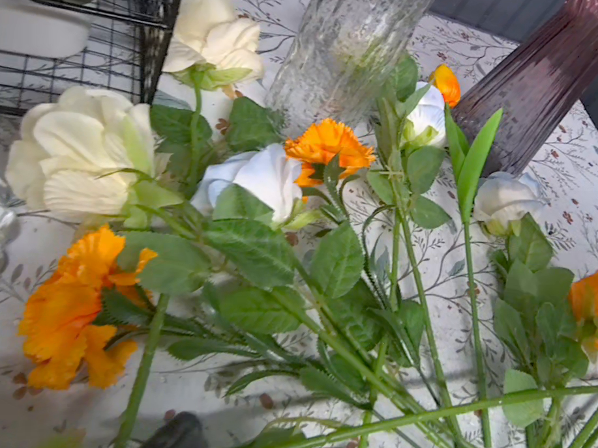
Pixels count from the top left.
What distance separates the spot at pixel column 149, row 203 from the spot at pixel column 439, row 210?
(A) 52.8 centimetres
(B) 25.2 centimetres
(B) 25.2 centimetres
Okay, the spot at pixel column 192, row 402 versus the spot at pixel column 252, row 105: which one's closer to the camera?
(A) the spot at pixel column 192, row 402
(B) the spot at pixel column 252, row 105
(A) the spot at pixel column 192, row 402
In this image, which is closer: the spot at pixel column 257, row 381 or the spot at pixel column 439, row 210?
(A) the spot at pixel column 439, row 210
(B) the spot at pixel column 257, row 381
(B) the spot at pixel column 257, row 381
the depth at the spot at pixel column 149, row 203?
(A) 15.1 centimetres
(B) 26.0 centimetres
(B) 26.0 centimetres
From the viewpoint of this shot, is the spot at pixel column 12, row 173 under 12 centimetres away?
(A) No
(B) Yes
(A) No
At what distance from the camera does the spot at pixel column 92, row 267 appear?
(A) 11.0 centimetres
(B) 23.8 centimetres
(B) 23.8 centimetres
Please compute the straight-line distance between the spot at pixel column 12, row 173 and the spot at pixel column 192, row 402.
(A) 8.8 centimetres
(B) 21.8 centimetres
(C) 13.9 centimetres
(C) 13.9 centimetres
